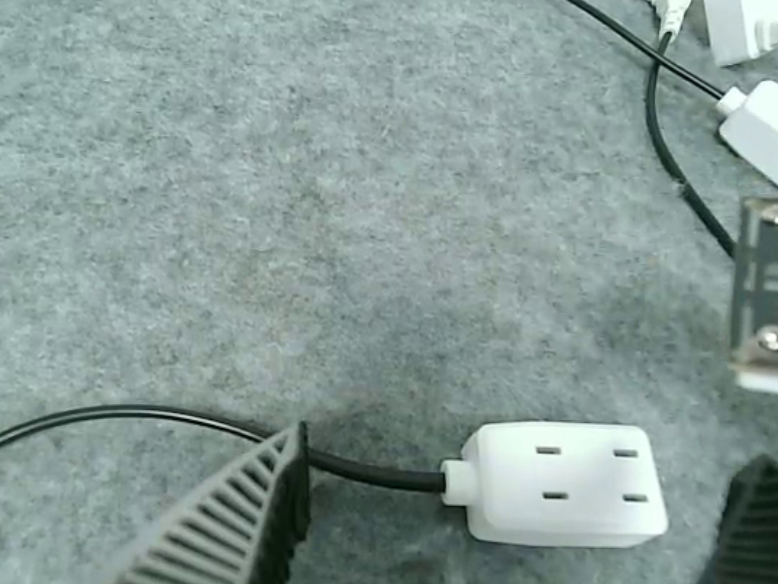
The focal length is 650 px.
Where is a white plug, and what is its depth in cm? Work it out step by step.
Position in the image: (535, 484)
Edges: (446, 481), (659, 486)
Apparent span = sqrt((659 - 446)^2 + (486 - 481)^2) = 213 px
True span ≈ 5.6 cm
Depth = focal length * true span / apparent span = 650 * 5.6 / 213 = 17.1 cm
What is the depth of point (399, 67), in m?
0.263
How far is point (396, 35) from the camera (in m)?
0.272
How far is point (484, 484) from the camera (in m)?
0.168
